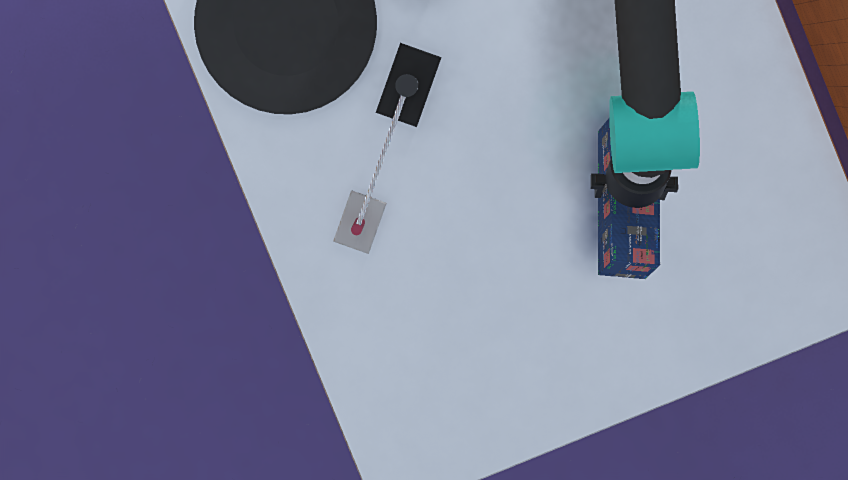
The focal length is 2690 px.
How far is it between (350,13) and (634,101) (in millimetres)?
594

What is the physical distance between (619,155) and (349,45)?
23.08 inches

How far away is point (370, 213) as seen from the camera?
3919 mm

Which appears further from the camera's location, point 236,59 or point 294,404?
point 294,404

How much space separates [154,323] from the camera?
462.5cm

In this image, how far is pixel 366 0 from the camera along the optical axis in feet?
12.794

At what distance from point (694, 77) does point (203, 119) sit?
103.1 cm

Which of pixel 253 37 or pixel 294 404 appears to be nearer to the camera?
pixel 253 37

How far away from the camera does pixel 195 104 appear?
4603 mm

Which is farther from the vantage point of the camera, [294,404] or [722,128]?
[294,404]

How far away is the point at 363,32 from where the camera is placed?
3904mm

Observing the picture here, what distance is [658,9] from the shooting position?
3.426 meters

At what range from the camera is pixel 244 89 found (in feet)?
12.826

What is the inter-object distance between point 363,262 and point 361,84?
0.855 ft

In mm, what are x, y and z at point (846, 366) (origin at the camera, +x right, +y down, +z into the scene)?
(728, 218, 4630)

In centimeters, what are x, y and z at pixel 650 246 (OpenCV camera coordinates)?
(31.3, 0.9, 371.6)

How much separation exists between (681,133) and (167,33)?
1379 millimetres

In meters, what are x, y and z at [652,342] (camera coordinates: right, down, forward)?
(0.336, 0.151, 3.946)

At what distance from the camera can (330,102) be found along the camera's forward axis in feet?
12.816

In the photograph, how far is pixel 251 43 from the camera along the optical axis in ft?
12.847

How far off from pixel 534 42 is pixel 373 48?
9.27 inches
